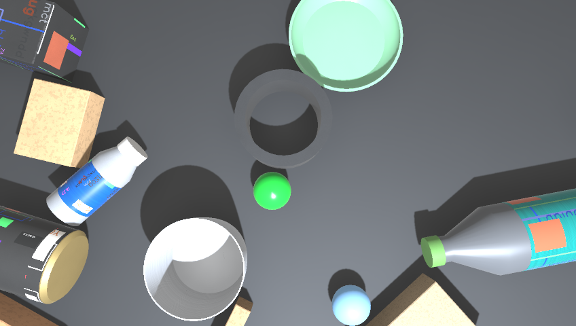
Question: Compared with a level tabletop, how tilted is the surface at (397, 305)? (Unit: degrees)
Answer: 90 deg

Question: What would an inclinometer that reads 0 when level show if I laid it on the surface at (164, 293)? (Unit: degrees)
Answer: 87 deg

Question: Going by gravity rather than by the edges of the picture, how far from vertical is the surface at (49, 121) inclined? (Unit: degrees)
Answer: 90 deg

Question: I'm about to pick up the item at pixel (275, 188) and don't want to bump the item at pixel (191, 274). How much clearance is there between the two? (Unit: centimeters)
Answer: 3.6 centimeters

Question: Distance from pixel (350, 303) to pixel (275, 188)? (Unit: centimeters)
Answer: 13.6 centimeters

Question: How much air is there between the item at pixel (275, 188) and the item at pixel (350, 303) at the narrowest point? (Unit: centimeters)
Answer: 10.4 centimeters

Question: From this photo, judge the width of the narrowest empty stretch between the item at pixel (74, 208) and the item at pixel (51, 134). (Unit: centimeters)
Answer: 0.5 centimeters

